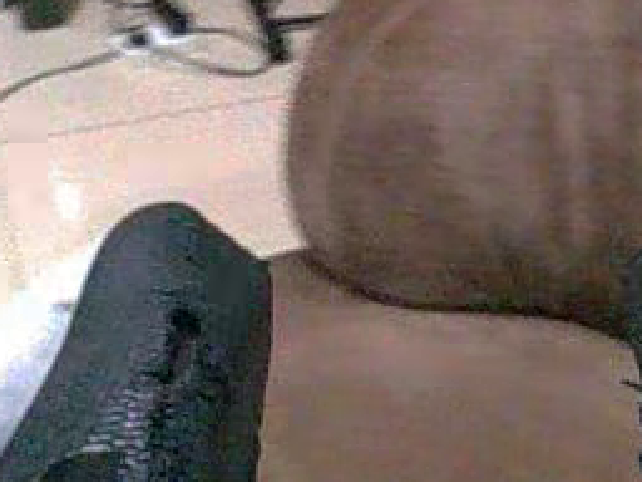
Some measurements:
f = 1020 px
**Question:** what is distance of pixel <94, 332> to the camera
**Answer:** 2.9 inches

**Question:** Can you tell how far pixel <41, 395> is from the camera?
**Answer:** 2.8 inches

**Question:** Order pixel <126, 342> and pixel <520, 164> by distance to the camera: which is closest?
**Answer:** Pixel <126, 342>

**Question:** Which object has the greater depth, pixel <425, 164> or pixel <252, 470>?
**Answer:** Pixel <425, 164>

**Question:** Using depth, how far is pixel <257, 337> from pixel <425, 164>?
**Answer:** 26.0 inches

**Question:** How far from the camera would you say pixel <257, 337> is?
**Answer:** 3.4 inches

